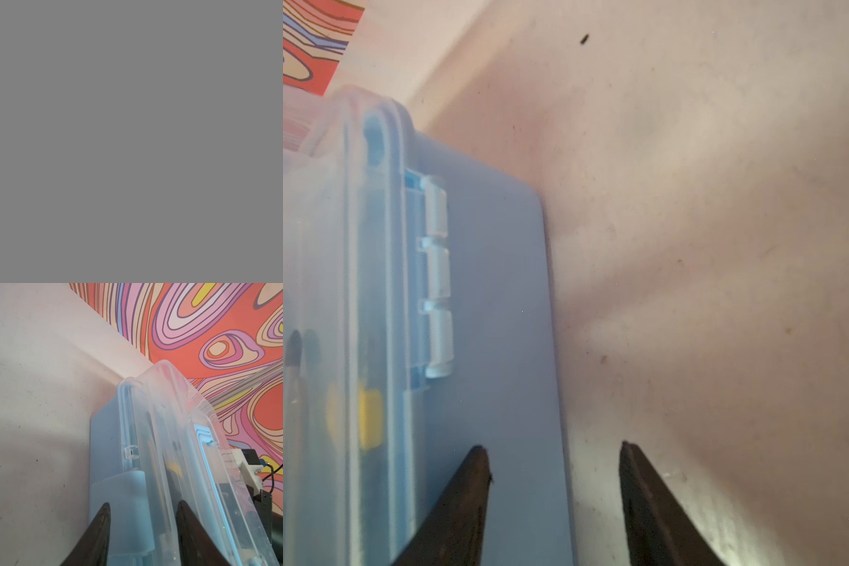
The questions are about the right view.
The hinges at pixel (x=437, y=274) lies ahead of the gripper tips, along the gripper axis, by 2.7 cm.
The left/right gap between the gripper fingers and the hinges at pixel (x=437, y=274) measures 3.3 cm to the left.
